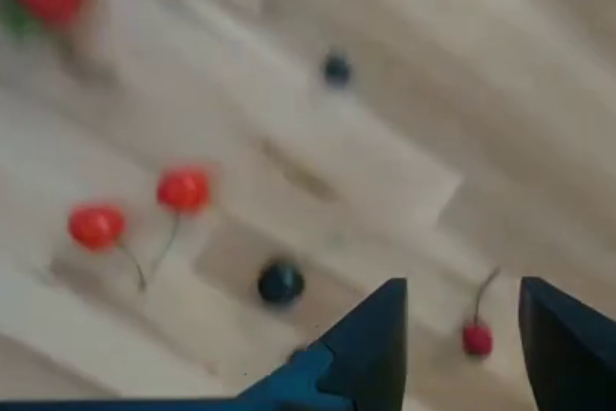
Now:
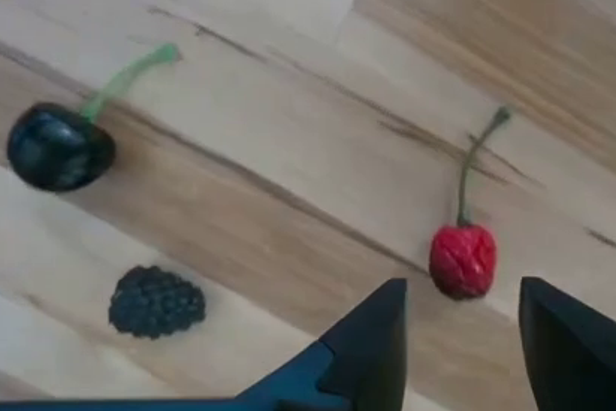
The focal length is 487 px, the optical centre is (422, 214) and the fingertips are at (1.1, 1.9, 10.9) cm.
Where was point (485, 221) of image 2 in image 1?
[487, 321]
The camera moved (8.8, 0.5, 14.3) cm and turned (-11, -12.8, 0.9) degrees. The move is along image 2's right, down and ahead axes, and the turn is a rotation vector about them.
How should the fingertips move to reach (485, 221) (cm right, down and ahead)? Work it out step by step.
Match in image 1: (487, 321)
Lens distortion: small
Corrected for the turn = (487, 321) rotated by (11, 12.8, -0.9) degrees = (601, 227)
Disparity in x = 601 − 485 = 116 px
Pixels from centre = 601 − 422 = 179 px
Depth = (focal length × move right − pixels from centre × move ahead) / disparity = (487 × 8.8 − 179 × 14.3) / 116 = (4285.6 − 2559.7) / 116 = 1725.9 / 116 = 14.9 cm
Right of the camera = (x − centre x) × depth / focal length = (485 − 422) × 14.9 / 487 = 1.9 cm
Down from the camera = (y − centre y) × depth / focal length = (221 − 214) × 14.9 / 487 = 0.2 cm
Offset = (right, down, depth) − fingertips = (1.9, 0.2, 14.9) − (1.1, 1.9, 10.9) = (0.8, -1.7, 4.0) cm
Would closing now pinch that exact spot? no
